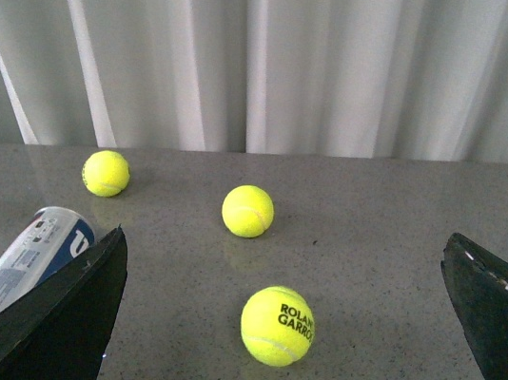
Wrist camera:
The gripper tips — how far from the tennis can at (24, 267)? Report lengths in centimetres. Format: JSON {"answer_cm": 35.8}
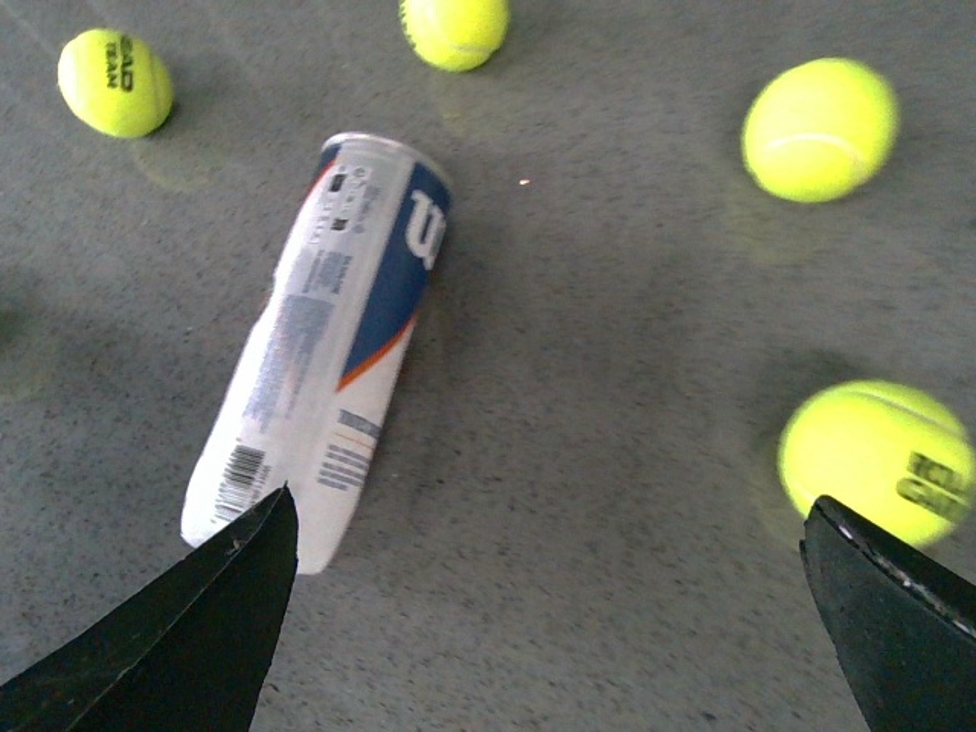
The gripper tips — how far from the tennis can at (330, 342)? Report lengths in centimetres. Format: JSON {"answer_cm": 19.9}
